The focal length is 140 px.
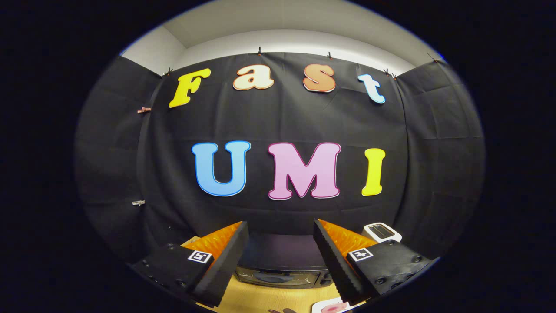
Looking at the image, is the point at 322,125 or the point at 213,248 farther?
the point at 322,125

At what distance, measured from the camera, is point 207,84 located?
25.27 inches

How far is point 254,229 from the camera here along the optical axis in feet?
2.089

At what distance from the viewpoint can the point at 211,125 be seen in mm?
645

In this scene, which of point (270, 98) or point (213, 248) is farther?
point (270, 98)

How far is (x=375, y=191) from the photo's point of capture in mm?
657

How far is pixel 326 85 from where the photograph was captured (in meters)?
0.663

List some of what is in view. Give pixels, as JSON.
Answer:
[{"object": "dark toaster oven", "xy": [281, 265]}, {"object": "wooden table", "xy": [265, 299]}, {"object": "white toaster", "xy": [382, 231]}, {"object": "white plate", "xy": [332, 307]}]

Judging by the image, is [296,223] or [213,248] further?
[296,223]

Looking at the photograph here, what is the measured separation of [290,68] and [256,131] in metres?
0.494

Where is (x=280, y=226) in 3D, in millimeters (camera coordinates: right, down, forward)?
(-6, 400, 638)

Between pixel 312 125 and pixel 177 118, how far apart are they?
31.33 inches

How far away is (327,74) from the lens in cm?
66.2

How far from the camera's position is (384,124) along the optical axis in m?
0.664

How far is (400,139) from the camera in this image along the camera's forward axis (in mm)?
666

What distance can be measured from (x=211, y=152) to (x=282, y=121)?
39.4 centimetres

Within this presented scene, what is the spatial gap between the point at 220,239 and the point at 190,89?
3.129 feet

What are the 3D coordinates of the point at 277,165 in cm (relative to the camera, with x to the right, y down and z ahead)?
(-2.2, 3.6, 64.6)
